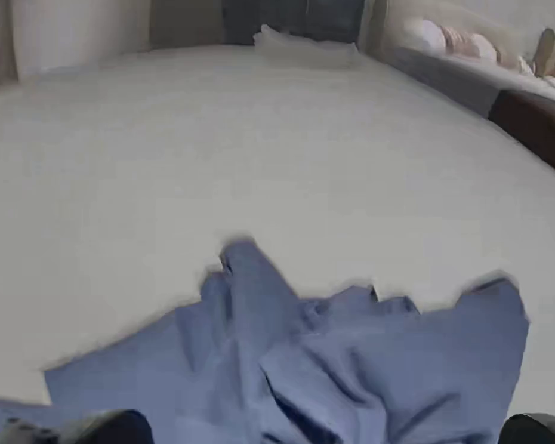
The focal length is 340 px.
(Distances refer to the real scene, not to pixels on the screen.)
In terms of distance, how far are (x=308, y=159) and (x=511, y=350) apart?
1.044ft

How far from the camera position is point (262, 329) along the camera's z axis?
0.208 m

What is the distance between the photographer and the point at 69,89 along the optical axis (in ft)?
2.385

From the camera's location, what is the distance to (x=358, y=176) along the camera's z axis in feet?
1.325

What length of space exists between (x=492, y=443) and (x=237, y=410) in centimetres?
14.8

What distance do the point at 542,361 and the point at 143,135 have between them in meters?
0.548

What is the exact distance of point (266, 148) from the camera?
44.7 centimetres

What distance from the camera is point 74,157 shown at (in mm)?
421

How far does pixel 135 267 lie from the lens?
0.874 feet

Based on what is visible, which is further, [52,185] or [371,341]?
[52,185]

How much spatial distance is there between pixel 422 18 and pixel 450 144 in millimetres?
2635

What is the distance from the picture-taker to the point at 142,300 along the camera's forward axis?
23.9cm

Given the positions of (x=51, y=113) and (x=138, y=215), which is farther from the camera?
(x=51, y=113)

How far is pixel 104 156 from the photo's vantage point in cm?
42.1

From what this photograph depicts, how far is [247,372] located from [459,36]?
305.2 centimetres

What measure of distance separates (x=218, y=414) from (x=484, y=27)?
3.725 metres

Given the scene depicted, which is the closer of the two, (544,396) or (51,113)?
(544,396)

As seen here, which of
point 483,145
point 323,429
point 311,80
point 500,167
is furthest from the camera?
point 311,80

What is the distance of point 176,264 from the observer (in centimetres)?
27.1

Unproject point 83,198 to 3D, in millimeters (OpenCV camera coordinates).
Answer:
(-217, -30, 343)

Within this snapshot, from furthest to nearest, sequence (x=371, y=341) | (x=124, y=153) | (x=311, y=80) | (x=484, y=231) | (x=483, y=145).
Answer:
(x=311, y=80) > (x=483, y=145) > (x=124, y=153) > (x=484, y=231) > (x=371, y=341)

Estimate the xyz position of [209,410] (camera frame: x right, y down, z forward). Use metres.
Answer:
(-0.041, 0.103, 0.167)

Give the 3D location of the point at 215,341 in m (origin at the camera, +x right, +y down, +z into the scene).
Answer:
(-0.041, 0.075, 0.206)
